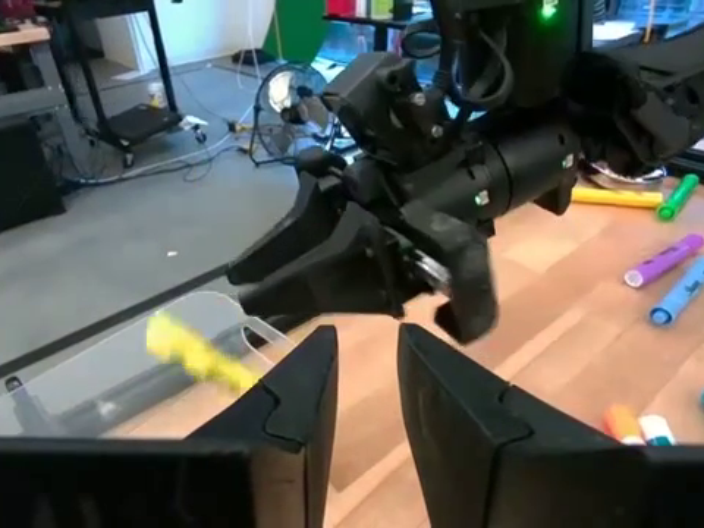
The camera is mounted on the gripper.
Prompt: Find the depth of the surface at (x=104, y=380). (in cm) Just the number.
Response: 33.8

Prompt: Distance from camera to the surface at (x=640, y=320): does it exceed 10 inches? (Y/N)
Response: Y.

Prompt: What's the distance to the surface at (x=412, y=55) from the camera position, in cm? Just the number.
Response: 22.3

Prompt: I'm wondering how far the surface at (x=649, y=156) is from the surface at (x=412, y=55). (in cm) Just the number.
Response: 14.9

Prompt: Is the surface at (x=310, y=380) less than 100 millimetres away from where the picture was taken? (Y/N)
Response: Y.

